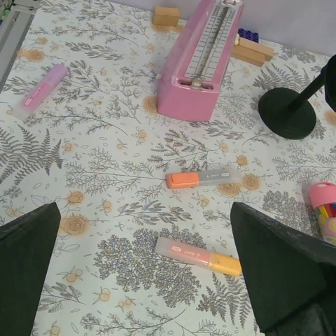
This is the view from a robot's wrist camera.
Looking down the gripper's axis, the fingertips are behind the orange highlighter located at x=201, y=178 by 20.3 cm.
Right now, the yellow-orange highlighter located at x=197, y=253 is 27.5 cm from the gripper tips.
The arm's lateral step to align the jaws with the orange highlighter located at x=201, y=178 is 8.6 cm to the right.
